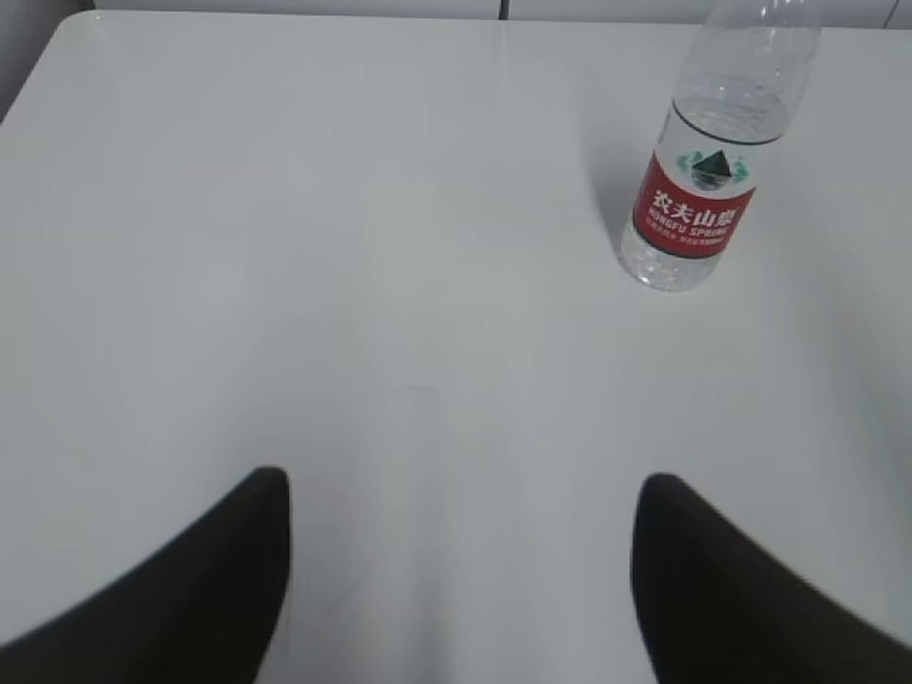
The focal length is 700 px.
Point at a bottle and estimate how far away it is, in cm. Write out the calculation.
Position in the image: (743, 79)
Edge pixels: (668, 114), (767, 156)
Apparent size = √((767 - 668)² + (156 - 114)²) = 108 px
Actual size ≈ 5.5 cm
Distance from the camera = focal length · actual size / apparent size = 700 · 5.5 / 108 = 35.6 cm
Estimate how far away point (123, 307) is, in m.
0.425
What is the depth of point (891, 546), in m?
0.351
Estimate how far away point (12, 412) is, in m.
0.374
